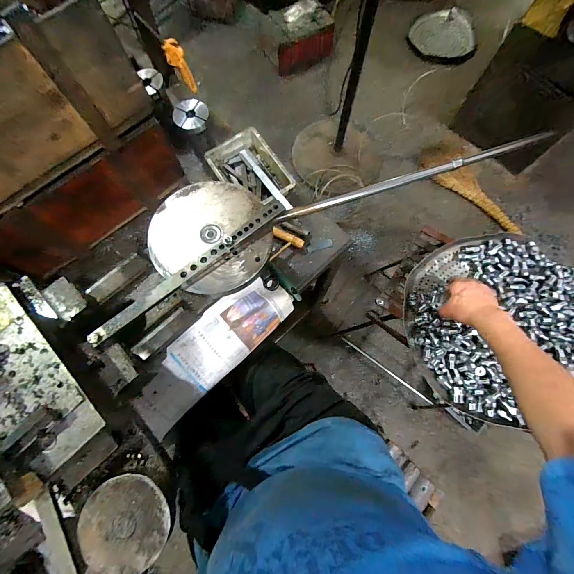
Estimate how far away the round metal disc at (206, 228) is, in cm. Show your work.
Opposite edges: (147, 238), (273, 238)
Real size ≈ 19.7 cm
Size in pixels = 273 − 147 = 126 px
Focal length ≈ 290 px
Depth = focal length × real size ÷ size in pixels = 290 × 19.7 ÷ 126 = 45.3 cm
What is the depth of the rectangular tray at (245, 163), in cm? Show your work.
Opposite edges: (231, 137), (287, 209)
Real size ≈ 19.5 cm
Size in pixels = √((287 − 231)² + (209 − 137)²) = 91 px
Depth = focal length × real size ÷ size in pixels = 290 × 19.5 ÷ 91 = 62.1 cm
